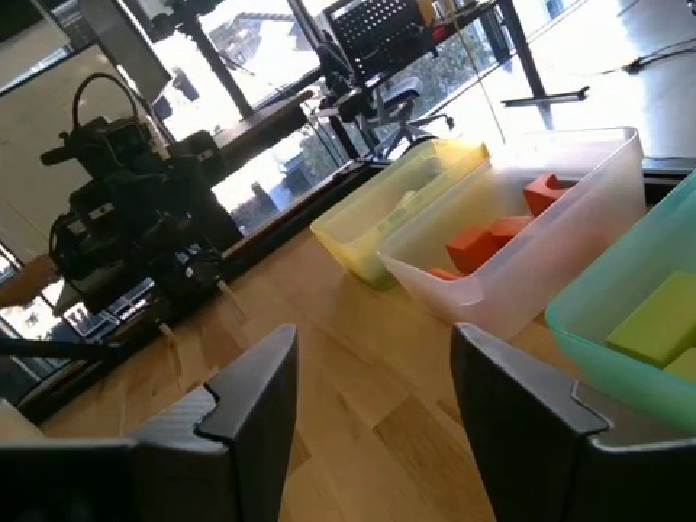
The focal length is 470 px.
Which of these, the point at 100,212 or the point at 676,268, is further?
the point at 100,212

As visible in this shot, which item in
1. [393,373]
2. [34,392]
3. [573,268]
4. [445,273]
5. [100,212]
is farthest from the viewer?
[34,392]

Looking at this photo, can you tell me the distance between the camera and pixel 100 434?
549mm

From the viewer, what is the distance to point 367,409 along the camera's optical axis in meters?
0.350

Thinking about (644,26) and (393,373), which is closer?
(393,373)

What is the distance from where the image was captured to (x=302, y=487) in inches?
12.54

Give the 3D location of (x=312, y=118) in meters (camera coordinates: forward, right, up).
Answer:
(1.361, -0.104, 0.413)

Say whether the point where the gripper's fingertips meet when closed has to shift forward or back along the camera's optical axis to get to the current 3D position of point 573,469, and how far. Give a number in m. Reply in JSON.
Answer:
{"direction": "back", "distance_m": 0.048}

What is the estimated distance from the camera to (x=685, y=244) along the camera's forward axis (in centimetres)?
27.5

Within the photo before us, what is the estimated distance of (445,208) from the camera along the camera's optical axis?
0.479 metres

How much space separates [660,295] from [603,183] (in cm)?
10.5

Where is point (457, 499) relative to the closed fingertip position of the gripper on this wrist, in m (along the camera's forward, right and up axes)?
(0.146, 0.052, -0.111)

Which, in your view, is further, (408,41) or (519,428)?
(408,41)

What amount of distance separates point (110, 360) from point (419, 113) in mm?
3178

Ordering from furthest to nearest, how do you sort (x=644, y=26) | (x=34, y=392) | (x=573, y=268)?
1. (x=644, y=26)
2. (x=34, y=392)
3. (x=573, y=268)

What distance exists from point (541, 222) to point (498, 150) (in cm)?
19.5

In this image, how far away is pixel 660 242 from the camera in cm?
26.6

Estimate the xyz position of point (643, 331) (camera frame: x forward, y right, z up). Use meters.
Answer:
(0.245, 0.151, -0.036)

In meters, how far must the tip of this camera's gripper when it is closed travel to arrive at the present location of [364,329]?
0.336

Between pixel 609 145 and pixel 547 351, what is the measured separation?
0.574ft

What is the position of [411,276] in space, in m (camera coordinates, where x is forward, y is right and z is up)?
(0.358, 0.047, -0.011)

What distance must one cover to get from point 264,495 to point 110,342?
741 mm

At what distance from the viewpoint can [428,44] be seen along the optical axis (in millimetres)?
2467

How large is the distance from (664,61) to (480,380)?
354.8 centimetres

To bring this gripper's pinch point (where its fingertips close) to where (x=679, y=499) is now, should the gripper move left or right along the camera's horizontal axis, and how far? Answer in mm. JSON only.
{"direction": "right", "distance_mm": 24}

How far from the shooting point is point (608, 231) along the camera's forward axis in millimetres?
350

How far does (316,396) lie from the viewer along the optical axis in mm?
396
